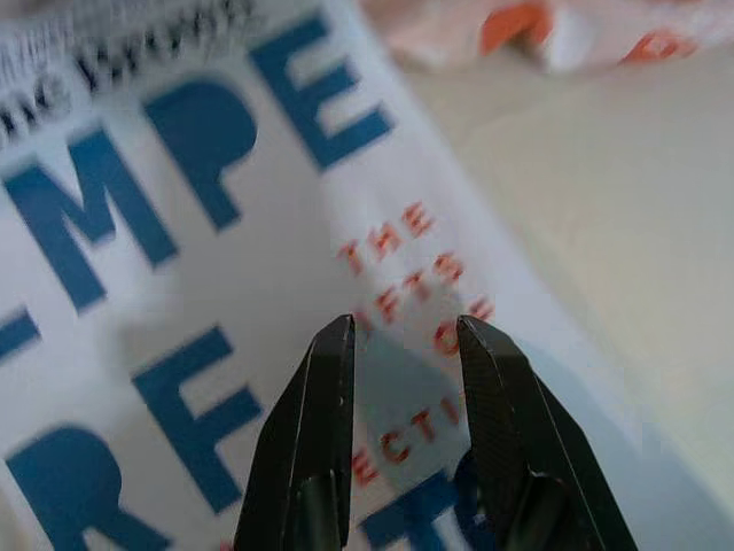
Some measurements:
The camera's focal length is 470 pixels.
Work out how far the surface at 232,74 is from the camera's viewpoint. Reply in plain English. Close to 130 millimetres.
What's the z-distance of the surface at 127,237 from the camera? Reply in plain English. Around 124 millimetres.
Between the surface at 232,74 and the surface at 487,319, how far is it? Reply in plain English. Straight line: 98 millimetres.
From where this photo was taken, how far away is the surface at 31,293? Reply in plain English. Roughly 121 millimetres from the viewpoint.
Now find how far the surface at 392,403 is from the surface at 127,237. Reply in plain English. approx 83 millimetres
Is the surface at 146,401 at less than 70 millimetres from the camera? Return a boolean. False
